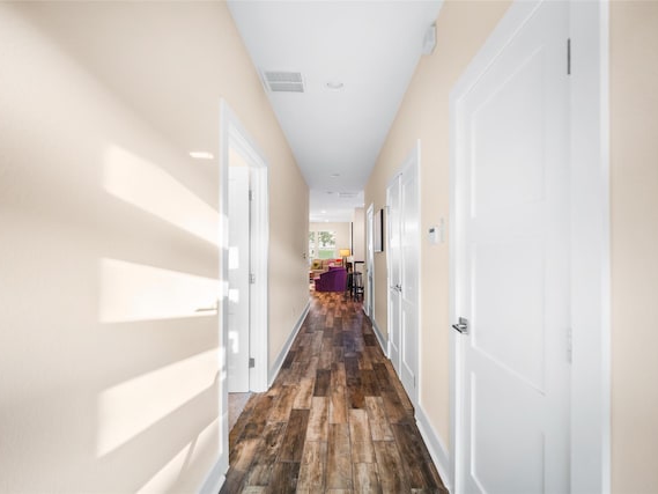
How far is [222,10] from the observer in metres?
1.67

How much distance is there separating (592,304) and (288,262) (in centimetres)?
344

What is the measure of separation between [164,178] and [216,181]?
478 mm

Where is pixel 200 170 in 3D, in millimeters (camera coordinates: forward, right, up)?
(1442, -608, 362)

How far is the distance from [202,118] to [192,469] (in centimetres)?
162

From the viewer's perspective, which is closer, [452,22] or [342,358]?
[452,22]

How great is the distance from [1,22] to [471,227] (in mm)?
1539

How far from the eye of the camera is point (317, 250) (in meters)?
14.6

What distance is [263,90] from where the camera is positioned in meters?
2.59

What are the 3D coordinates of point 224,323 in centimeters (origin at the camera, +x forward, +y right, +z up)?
(169, -58, -43)

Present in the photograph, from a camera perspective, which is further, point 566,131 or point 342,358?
point 342,358

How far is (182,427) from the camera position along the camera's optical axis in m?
1.27

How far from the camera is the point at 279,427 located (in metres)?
2.16

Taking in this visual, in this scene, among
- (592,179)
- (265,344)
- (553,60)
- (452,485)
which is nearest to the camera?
(592,179)

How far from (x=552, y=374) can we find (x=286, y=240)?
322 cm

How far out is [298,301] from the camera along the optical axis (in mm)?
5001

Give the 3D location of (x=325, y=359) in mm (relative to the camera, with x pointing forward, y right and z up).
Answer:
(3571, -37, -1336)

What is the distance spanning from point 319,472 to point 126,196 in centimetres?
172

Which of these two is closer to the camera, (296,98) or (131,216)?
(131,216)

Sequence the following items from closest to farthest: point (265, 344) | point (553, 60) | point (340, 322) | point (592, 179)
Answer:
point (592, 179) → point (553, 60) → point (265, 344) → point (340, 322)

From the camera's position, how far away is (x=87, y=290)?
795 mm

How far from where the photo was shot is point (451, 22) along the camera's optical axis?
1.57 metres

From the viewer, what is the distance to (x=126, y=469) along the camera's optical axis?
95 centimetres
